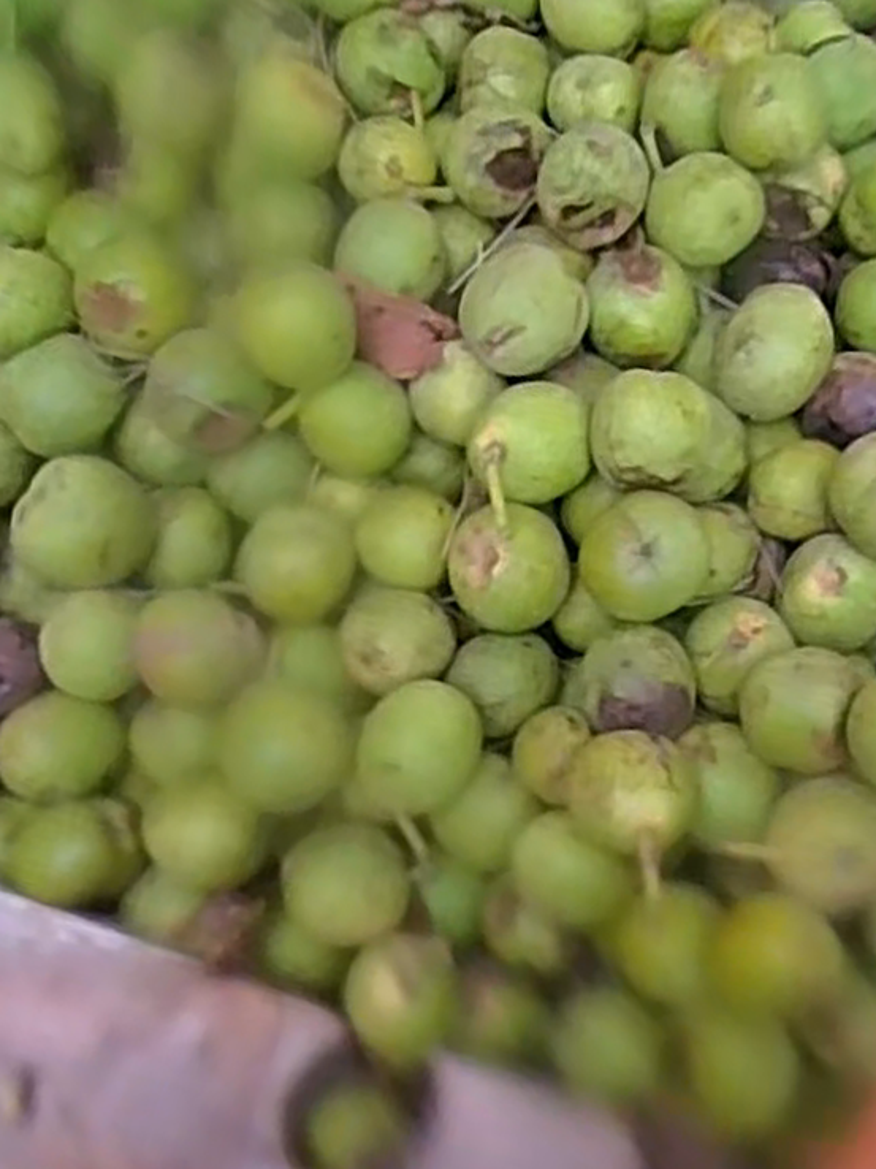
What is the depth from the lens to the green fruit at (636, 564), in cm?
43.9
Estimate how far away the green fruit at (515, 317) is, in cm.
46.1
